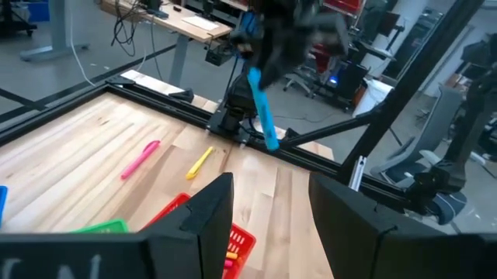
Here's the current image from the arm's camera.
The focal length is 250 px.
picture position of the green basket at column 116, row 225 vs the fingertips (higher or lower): lower
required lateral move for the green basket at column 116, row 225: left
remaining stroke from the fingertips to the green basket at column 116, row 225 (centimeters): 19.8
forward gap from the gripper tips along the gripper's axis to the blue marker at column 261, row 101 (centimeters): 24.2
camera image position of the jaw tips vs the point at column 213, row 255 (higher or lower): higher
